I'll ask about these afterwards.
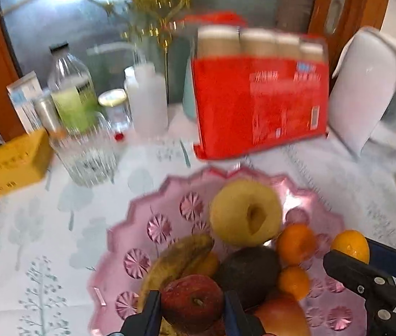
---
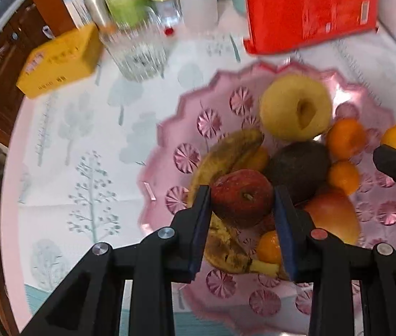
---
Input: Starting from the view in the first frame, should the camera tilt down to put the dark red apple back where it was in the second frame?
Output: Yes.
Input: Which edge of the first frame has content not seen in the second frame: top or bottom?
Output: Top.
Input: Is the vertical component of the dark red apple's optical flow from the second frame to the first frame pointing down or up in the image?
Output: Down.
